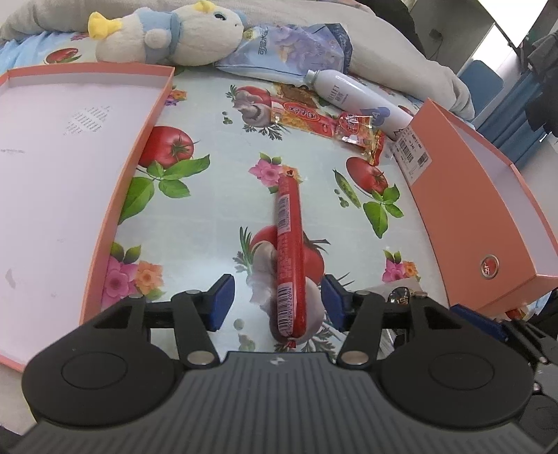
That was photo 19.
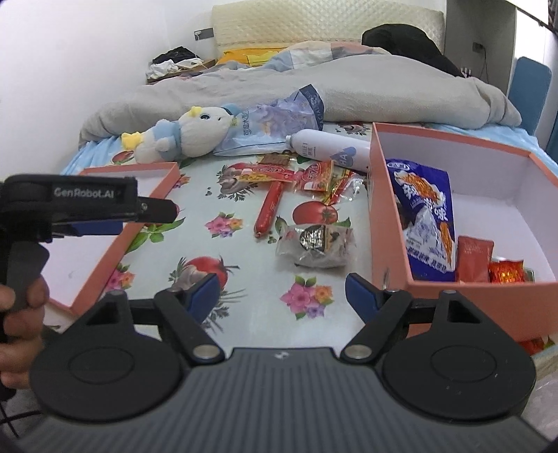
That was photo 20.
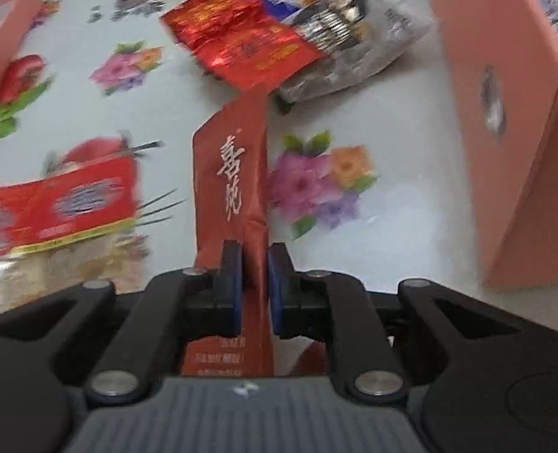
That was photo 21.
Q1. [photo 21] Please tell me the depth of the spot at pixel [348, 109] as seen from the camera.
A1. 232 millimetres

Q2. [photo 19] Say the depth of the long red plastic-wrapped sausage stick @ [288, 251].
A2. 200 millimetres

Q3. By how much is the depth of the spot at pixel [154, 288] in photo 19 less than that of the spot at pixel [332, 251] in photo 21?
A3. 36 millimetres

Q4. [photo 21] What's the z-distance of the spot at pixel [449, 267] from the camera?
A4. 183 millimetres

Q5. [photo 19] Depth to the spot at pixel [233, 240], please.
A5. 209 millimetres

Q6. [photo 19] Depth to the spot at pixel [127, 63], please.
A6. 253 millimetres

